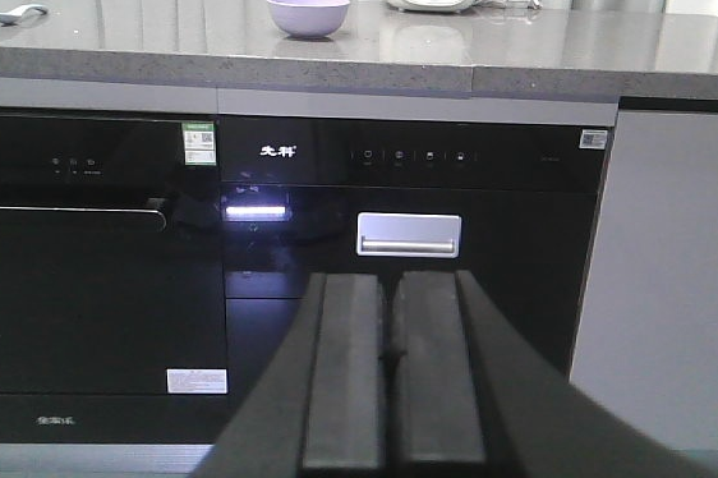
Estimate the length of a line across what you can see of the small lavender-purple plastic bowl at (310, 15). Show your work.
Actual size ≈ 11.6 cm
Opposite edges: (271, 15), (345, 15)
Size in pixels = 345 - 271 = 74 px
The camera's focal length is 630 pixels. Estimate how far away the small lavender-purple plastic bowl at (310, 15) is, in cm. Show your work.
Depth = focal length * actual size / size in pixels = 630 * 11.6 / 74 = 98.8 cm
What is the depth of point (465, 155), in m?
0.964
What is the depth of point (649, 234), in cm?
101.3
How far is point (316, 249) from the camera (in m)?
1.009
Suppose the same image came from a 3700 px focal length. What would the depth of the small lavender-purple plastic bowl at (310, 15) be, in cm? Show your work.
Depth = focal length * actual size / size in pixels = 3700 * 11.6 / 74 = 580.0 cm
